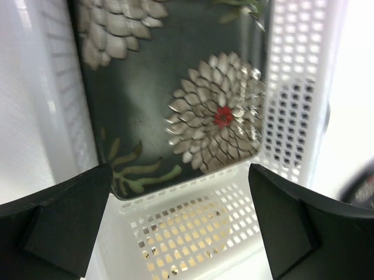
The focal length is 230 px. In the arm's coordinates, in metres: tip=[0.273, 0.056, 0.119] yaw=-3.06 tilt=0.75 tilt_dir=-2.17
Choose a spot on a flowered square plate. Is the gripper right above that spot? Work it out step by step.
Flowered square plate: at (175, 98)
Where the gripper would land: (140, 137)
Gap right in the picture ≈ 0.039 m
Gap up in the picture ≈ 0.032 m
Picture right, in the arm's axes = (cos(yaw), sin(yaw)) = (cos(-3.06), sin(-3.06)) = (-0.997, -0.082)
Picture up, in the arm's axes = (-sin(yaw), cos(yaw)) = (0.082, -0.997)
Move = gap right × picture right + gap up × picture up = 0.039 × (-0.997, -0.082) + 0.032 × (0.082, -0.997) = (-0.036, -0.035) m
Target = tip + move = (0.273, 0.056) + (-0.036, -0.035) = (0.237, 0.021) m
Distance to move = √((-0.036)² + (-0.035)²) = 0.050 m
Lined up (within 0.02 m)? 0.050 ≥ 0.02, so no
